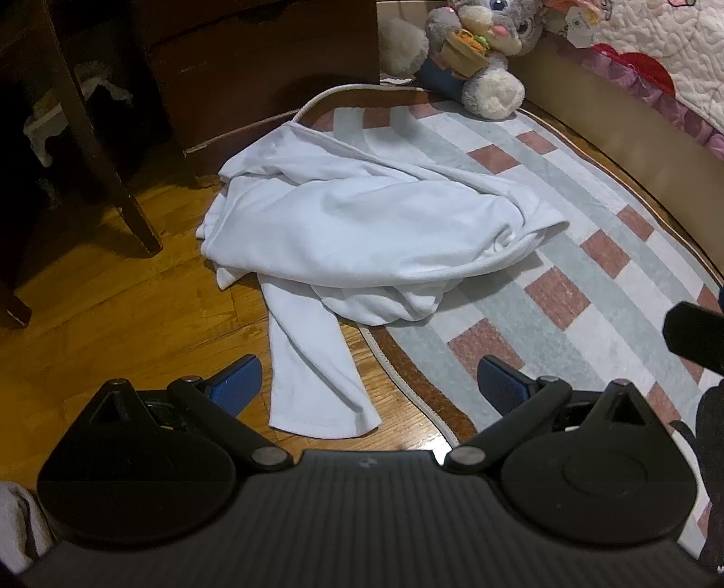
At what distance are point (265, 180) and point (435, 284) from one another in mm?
252

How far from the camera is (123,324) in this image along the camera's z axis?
37.9 cm

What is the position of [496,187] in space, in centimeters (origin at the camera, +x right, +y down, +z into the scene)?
(14.4, -10.5, 34.8)

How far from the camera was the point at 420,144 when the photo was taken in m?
0.543

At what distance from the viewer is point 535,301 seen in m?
0.363

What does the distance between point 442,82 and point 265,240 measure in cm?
50.3

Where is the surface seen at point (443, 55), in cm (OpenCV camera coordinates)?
(14.3, -42.2, 51.9)

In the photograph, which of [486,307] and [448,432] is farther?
[486,307]

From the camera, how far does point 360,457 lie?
6.2 cm

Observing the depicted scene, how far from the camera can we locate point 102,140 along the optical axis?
0.284 metres

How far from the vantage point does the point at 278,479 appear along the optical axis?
2.13 inches

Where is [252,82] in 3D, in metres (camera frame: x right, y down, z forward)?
(-0.168, -0.294, 0.418)

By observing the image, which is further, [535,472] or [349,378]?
[349,378]

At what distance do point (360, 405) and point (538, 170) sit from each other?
47.2 cm

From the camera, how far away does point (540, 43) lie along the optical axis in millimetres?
536

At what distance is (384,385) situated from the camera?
12.79 inches

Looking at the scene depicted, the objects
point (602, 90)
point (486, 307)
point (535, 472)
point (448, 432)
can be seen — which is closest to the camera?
point (535, 472)

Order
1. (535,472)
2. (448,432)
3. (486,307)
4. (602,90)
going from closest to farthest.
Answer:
(535,472) < (448,432) < (486,307) < (602,90)

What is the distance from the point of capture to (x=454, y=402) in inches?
12.08

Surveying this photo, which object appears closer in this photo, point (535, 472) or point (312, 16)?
point (535, 472)

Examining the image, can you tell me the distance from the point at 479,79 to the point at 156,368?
2.281 ft

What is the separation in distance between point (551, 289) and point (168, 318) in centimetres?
47.9

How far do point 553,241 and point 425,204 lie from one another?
0.684 feet
